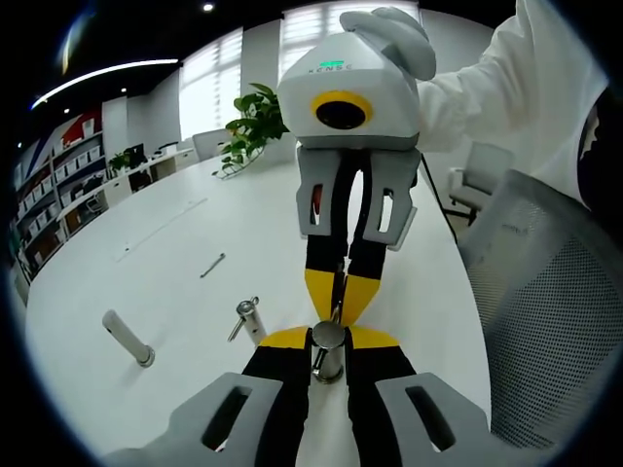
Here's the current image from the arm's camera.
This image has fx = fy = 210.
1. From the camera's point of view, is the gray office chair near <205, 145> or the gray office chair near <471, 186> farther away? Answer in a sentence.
The gray office chair near <471, 186> is more distant.
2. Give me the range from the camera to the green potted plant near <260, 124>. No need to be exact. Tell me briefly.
About 664 millimeters from the camera.
